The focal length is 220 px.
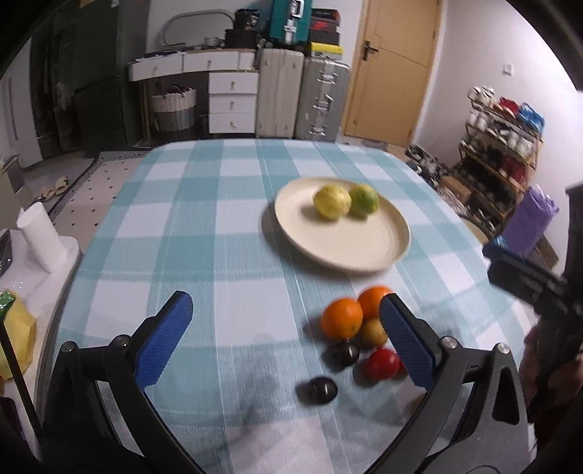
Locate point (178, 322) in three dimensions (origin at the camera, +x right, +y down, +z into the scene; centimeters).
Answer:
(-4.9, 4.3, 8.8)

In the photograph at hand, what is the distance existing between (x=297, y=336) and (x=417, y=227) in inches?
13.24

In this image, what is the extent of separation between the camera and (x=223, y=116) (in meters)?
1.705

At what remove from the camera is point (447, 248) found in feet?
1.204

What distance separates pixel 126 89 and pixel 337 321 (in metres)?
2.095

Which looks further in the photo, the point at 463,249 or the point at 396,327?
the point at 463,249

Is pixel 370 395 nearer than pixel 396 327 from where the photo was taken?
No

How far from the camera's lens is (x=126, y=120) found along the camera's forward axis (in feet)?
4.492

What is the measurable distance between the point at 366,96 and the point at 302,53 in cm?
101.4

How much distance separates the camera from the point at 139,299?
0.225 m

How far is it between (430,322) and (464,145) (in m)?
2.082

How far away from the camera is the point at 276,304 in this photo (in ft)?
0.832

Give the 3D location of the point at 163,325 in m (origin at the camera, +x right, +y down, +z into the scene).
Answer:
(-0.049, 0.039, 0.075)

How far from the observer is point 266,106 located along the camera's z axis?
168.7 cm

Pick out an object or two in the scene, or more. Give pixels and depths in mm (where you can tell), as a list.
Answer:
- yellow fruit (332, 201): 344 mm
- table (174, 219): 338 mm
- shoe rack (499, 152)
- cream plate (364, 251): 331 mm
- white paper roll (38, 240)
- green-yellow fruit (364, 199): 365 mm

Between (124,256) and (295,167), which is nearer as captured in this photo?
(124,256)

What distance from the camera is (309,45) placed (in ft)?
4.620

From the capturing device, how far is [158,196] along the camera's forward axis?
1.244ft
